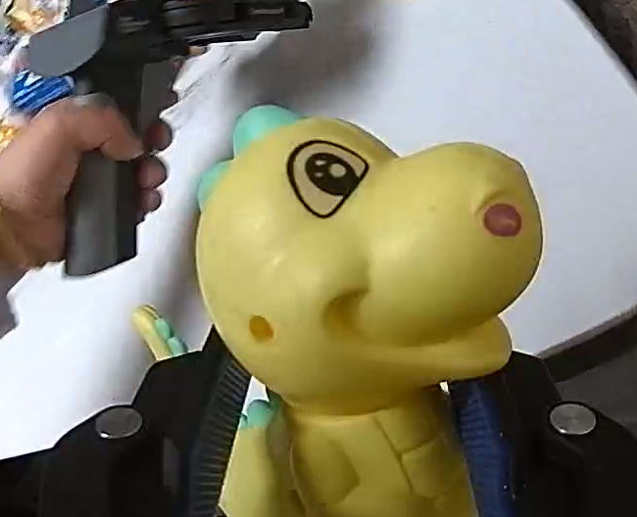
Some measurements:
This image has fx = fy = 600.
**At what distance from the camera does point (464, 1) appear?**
Roughly 34.8 centimeters from the viewpoint.

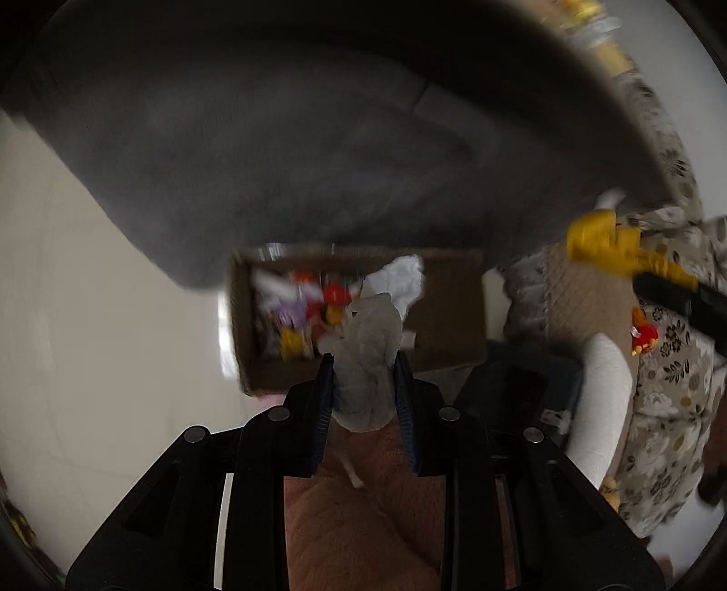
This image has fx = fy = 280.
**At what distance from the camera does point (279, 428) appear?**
Roughly 7.1 centimeters from the viewpoint.

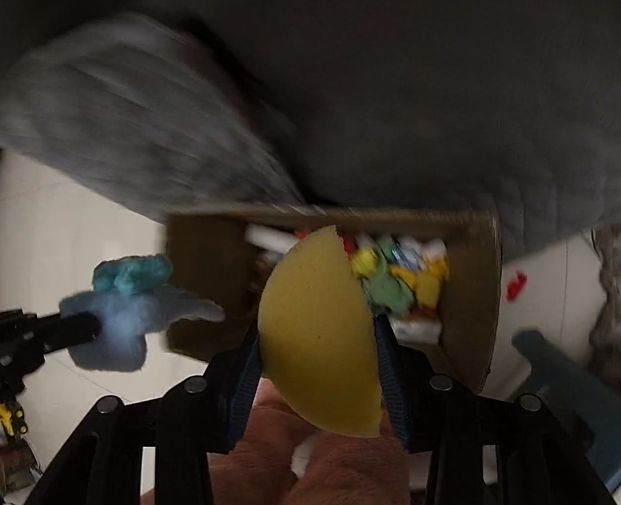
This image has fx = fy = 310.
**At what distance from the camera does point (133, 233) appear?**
Roughly 85.4 centimeters from the viewpoint.

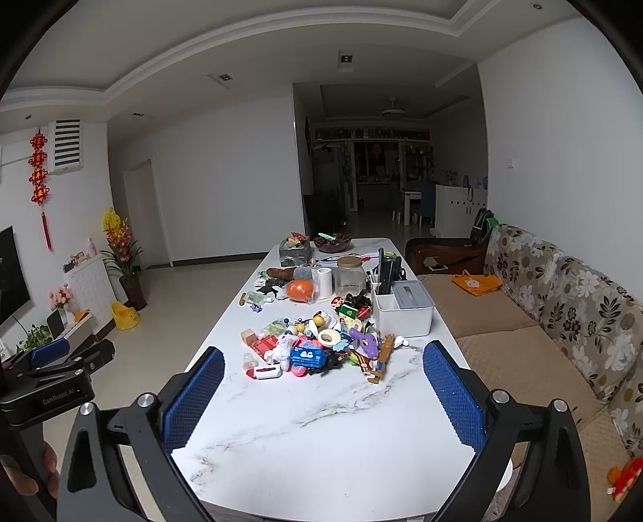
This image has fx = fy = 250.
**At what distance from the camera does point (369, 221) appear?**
Roughly 542.3 centimeters from the viewpoint.

